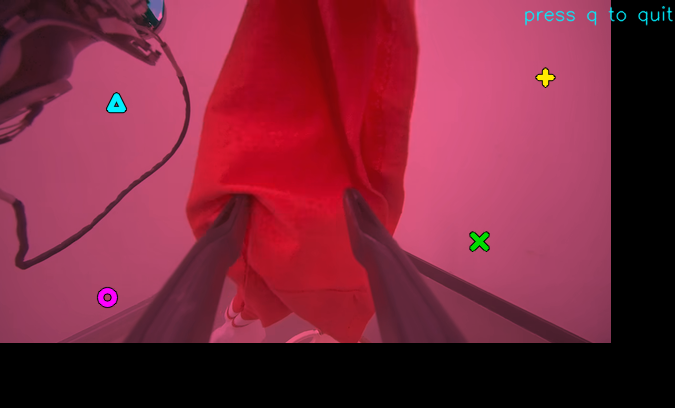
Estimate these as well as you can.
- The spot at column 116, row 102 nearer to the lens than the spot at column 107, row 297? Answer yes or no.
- Yes.
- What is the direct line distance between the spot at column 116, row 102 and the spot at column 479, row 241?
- 99.2 cm.
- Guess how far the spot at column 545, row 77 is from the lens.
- 38.6 cm.
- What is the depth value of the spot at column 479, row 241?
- 56.8 cm.
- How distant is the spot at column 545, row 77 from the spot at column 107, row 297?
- 119.8 cm.
